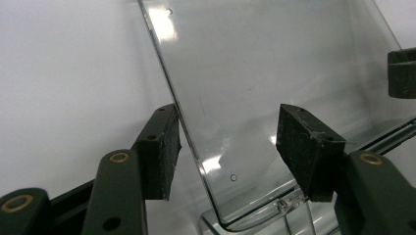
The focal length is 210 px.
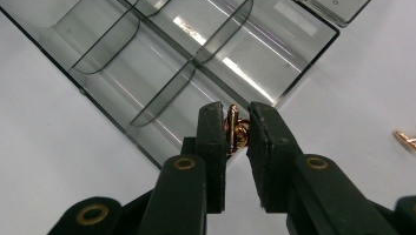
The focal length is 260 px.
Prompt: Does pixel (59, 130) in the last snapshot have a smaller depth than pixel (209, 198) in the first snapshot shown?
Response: No

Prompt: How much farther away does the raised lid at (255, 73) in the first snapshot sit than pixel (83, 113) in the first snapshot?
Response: About 3.8 cm

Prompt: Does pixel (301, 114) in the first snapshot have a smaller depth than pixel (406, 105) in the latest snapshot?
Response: Yes

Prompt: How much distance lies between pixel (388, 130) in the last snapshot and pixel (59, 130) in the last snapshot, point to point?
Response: About 23.7 cm

